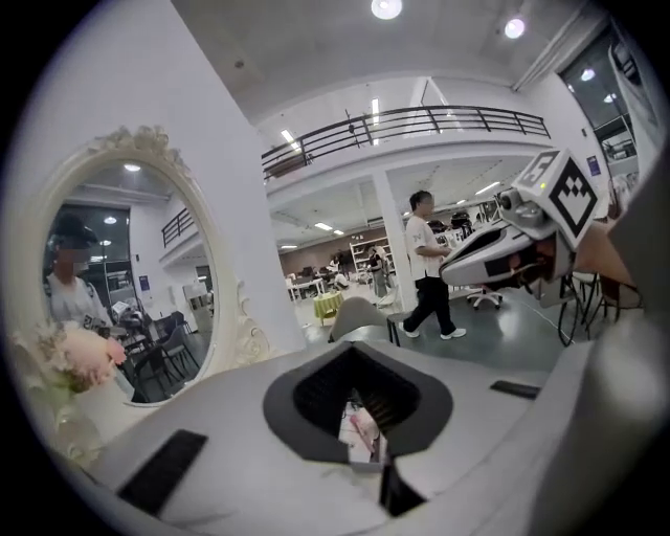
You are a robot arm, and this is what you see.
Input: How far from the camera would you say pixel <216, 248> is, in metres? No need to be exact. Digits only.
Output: 0.41
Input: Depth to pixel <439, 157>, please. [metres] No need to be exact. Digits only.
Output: 2.04
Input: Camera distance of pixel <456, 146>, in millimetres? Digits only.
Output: 1940
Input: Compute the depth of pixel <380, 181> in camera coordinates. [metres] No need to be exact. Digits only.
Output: 2.27
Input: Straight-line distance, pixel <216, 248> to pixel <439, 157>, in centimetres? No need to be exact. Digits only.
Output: 304
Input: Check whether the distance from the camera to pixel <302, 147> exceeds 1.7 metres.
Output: yes
